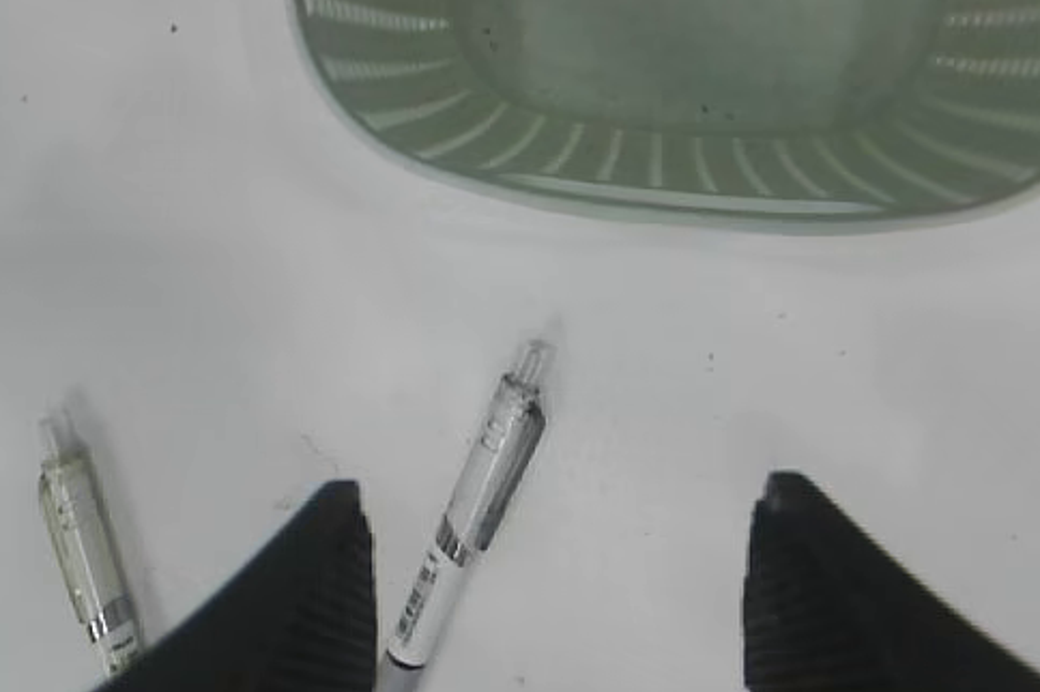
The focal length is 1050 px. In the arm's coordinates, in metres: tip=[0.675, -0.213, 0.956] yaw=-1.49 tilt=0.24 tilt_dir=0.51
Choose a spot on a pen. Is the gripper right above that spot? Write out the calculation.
Pen: pixel (69, 488)
Going straight down, the gripper lands at: (604, 257)
Error right in the image ≈ -0.146 m
Error up in the image ≈ -0.063 m
Image right, in the arm's axes = (cos(yaw), sin(yaw)) = (cos(-1.49), sin(-1.49)) = (0.081, -0.997)
Image up, in the arm's axes = (-sin(yaw), cos(yaw)) = (0.997, 0.081)
Move = error right × image right + error up × image up = -0.146 × (0.081, -0.997) + (-0.063) × (0.997, 0.081) = (-0.075, 0.140) m
Goal = tip + move = (0.675, -0.213) + (-0.075, 0.140) = (0.600, -0.073) m
Length of the move = √((-0.075)² + 0.140²) = 0.159 m
Lined up (within 0.02 m)? 0.159 ≥ 0.02, so no
